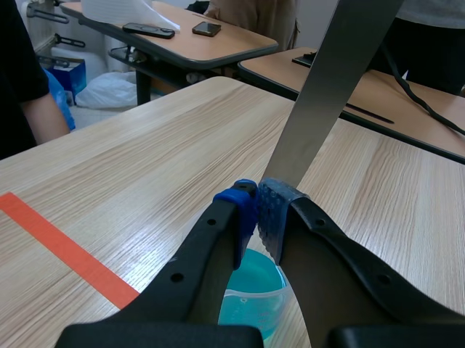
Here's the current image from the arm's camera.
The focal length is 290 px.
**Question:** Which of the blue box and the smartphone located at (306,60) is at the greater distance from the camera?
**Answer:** The blue box is deeper.

